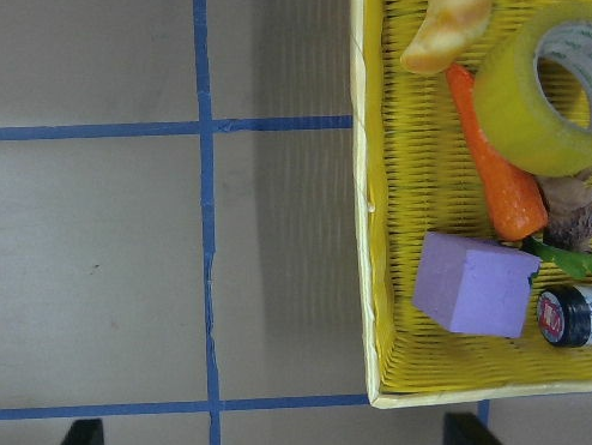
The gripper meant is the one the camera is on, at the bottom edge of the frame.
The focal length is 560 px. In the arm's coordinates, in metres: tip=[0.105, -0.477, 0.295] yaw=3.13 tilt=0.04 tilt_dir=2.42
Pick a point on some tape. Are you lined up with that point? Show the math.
Tape: at (568, 34)
Spot straight below the gripper: (234, 252)
Offset right in the image ≈ 0.231 m
Offset up in the image ≈ 0.157 m
Image right, in the arm's axes = (cos(yaw), sin(yaw)) = (cos(3.13), sin(3.13)) = (-1.000, 0.012)
Image up, in the arm's axes = (-sin(yaw), cos(yaw)) = (-0.012, -1.000)
Move = offset right × image right + offset up × image up = 0.231 × (-1.000, 0.012) + 0.157 × (-0.012, -1.000) = (-0.233, -0.154) m
Target = tip + move = (0.105, -0.477) + (-0.233, -0.154) = (-0.128, -0.631) m
Distance to move = √((-0.233)² + (-0.154)²) = 0.279 m
Lined up (within 0.02 m)? 0.279 ≥ 0.02, so no
